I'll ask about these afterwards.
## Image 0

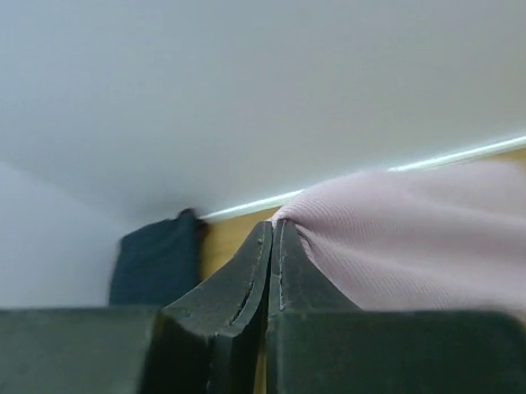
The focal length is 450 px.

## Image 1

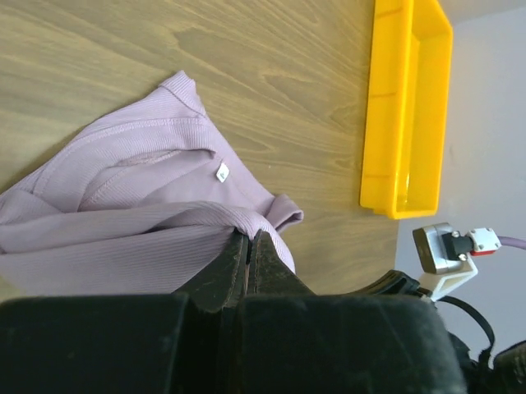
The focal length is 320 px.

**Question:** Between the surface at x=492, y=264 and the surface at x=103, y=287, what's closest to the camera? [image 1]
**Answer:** surface at x=103, y=287

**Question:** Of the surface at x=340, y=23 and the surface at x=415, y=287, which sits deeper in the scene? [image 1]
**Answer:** surface at x=340, y=23

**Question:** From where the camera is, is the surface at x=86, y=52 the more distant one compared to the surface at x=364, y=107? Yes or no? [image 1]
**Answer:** no

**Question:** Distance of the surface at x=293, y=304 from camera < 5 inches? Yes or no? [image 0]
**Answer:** yes

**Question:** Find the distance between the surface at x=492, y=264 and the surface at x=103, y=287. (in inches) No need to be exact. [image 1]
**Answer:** 26

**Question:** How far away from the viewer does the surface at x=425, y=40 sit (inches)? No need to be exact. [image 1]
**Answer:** 25

